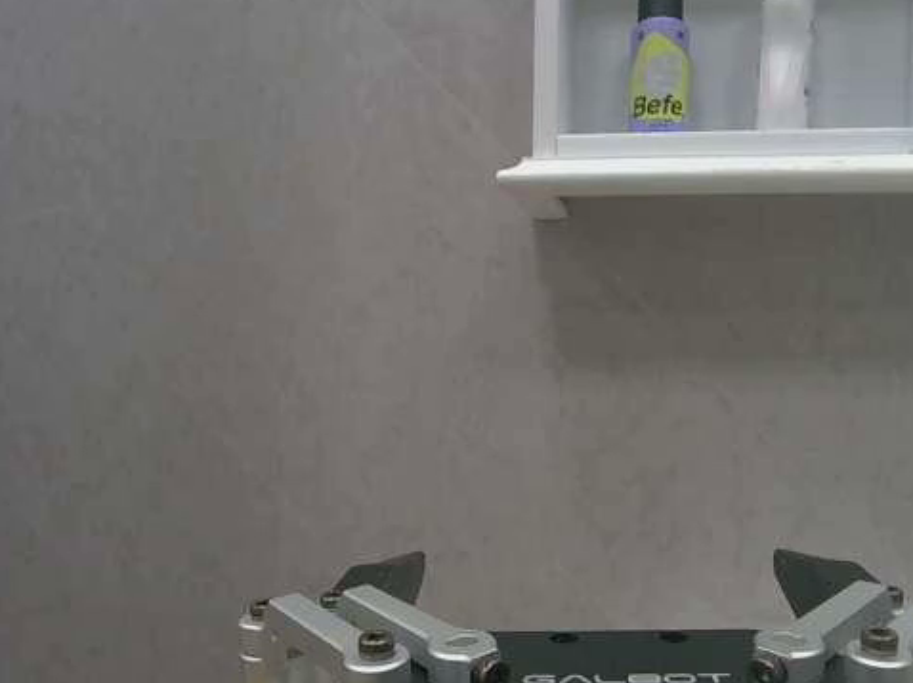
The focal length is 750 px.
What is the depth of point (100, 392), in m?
0.699
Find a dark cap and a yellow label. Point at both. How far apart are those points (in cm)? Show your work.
Dark cap: pixel (659, 0), depth ≈ 55.0 cm
Yellow label: pixel (659, 86), depth ≈ 54.7 cm
Gap in the image plane ≈ 6.5 cm
Depth gap = 55.0 - 54.7 = 0.3 cm
Distance = √(gap in the image plane² + depth gap²) = √(6.5² + 0.3²) = 6.5 cm
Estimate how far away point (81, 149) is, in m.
0.689
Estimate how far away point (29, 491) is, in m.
0.713
